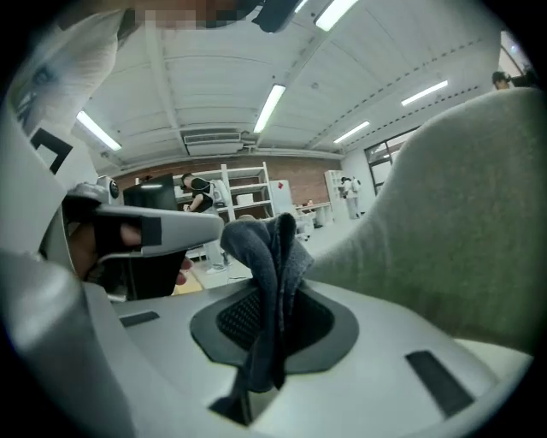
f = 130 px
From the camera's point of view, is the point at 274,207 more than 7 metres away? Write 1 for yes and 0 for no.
0
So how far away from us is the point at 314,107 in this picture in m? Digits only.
2.33
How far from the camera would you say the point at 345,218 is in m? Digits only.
4.35
